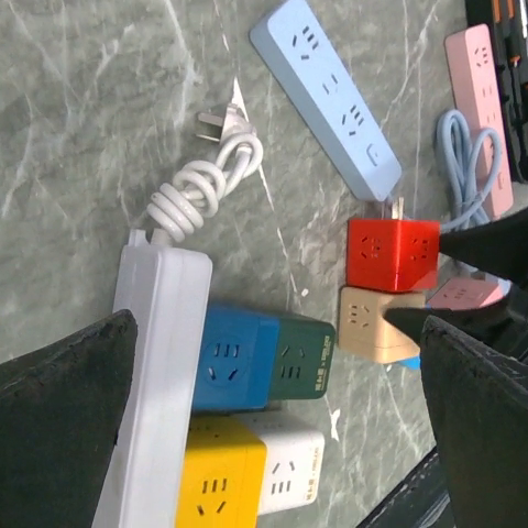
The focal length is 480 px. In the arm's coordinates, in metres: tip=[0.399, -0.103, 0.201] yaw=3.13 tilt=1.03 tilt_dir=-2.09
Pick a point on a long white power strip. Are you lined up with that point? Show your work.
Long white power strip: at (164, 274)
Going straight down, the gripper lands at: (136, 291)
Error right in the picture: about 0.008 m
Error up in the picture: about 0.010 m
Picture right, in the arm's axes = (cos(yaw), sin(yaw)) = (cos(3.13), sin(3.13)) = (-1.000, 0.012)
Picture up, in the arm's axes = (-sin(yaw), cos(yaw)) = (-0.012, -1.000)
Move = error right * picture right + error up * picture up = 0.008 * (-1.000, 0.012) + 0.010 * (-0.012, -1.000) = (-0.008, -0.010) m
Target = tip + move = (0.399, -0.103) + (-0.008, -0.010) = (0.391, -0.113) m
Length of the move = sqrt((-0.008)^2 + (-0.010)^2) = 0.013 m
Lined up (within 0.02 m)? 0.013 < 0.02, so yes
